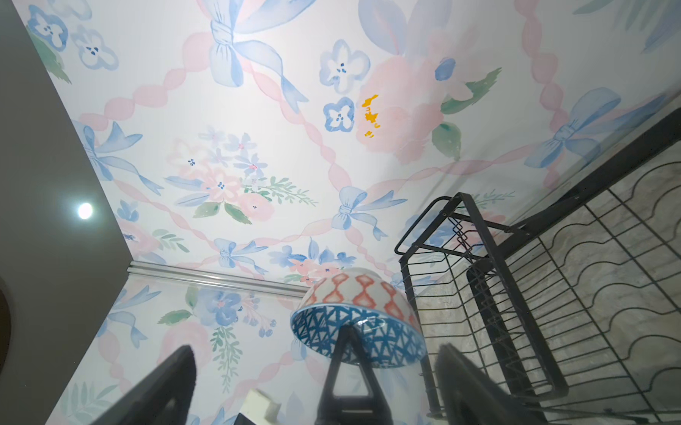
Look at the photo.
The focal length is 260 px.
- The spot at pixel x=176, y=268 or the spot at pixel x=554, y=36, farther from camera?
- the spot at pixel x=176, y=268
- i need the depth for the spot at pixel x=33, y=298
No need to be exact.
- 42cm
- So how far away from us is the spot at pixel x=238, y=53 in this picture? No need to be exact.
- 37cm
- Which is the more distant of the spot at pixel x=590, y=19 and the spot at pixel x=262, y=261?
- the spot at pixel x=262, y=261
